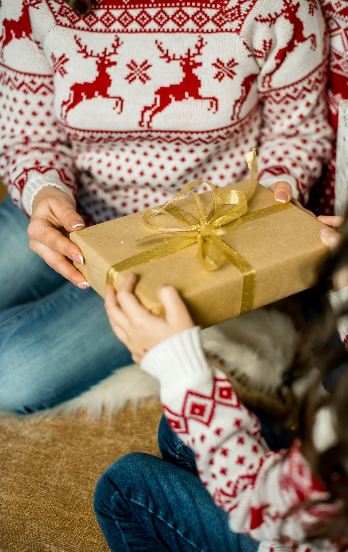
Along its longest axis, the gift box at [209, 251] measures 32.2 centimeters.
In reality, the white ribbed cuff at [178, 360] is 7.1 centimeters wide.
